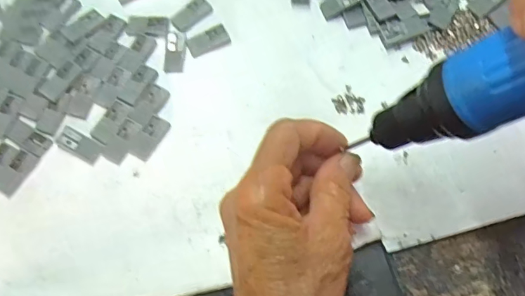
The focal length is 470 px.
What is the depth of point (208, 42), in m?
0.311
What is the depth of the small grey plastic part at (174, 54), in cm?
31.0
